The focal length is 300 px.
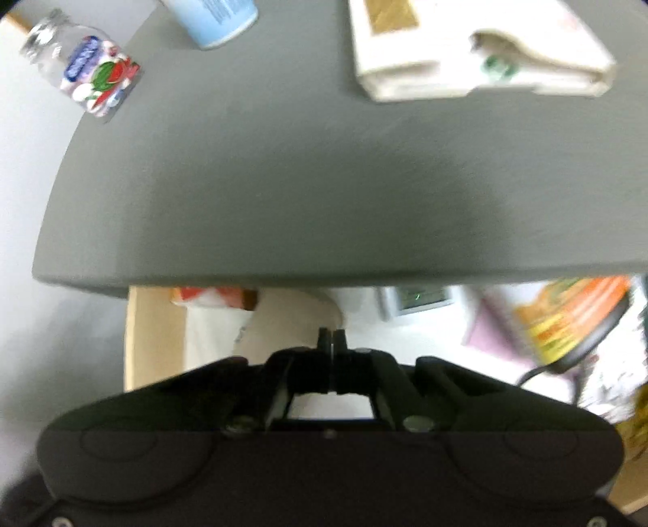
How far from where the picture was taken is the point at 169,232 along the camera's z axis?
0.099 metres

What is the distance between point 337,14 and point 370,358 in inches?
5.73

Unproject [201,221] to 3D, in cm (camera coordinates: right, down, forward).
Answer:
(-4.5, -1.4, 9.5)

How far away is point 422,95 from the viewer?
80mm

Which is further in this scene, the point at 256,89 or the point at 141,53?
the point at 141,53

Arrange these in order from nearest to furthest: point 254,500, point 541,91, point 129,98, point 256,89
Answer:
point 254,500
point 541,91
point 256,89
point 129,98

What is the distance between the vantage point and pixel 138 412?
53 millimetres

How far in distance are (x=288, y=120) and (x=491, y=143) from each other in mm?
65

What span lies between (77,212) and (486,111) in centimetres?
21.6

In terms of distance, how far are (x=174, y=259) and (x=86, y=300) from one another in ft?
1.136

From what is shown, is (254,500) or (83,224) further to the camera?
(83,224)

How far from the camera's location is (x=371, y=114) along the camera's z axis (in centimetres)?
8.3

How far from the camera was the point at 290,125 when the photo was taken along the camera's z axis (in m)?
0.092

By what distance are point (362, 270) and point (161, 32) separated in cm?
29.8

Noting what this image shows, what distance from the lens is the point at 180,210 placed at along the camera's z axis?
0.328 ft

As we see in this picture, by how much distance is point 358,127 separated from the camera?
8.3 cm

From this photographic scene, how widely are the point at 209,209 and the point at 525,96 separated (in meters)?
0.111

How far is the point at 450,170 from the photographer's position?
7.2 centimetres

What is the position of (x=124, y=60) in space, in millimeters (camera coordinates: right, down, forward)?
(-151, -146, 139)

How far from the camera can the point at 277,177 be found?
0.089 metres

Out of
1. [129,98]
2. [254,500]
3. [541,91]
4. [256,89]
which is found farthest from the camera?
[129,98]

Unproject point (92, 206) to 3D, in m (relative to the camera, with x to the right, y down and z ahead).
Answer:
(-0.137, -0.032, 0.129)

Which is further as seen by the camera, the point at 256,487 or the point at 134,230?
the point at 134,230
